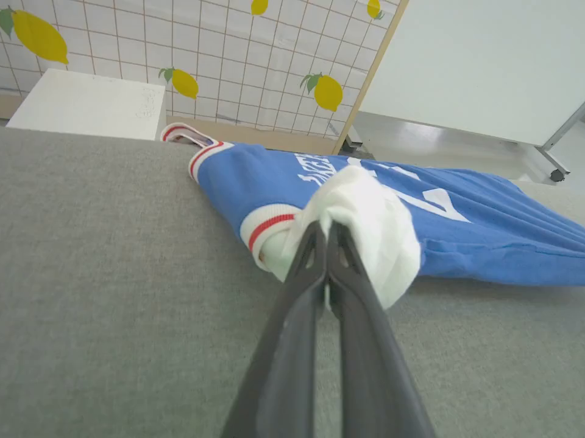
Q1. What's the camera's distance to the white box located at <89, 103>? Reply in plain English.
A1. Somewhere near 57.0 cm.

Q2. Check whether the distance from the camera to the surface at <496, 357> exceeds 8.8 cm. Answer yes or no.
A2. yes

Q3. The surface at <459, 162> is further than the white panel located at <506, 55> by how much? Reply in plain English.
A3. by 21.1 cm

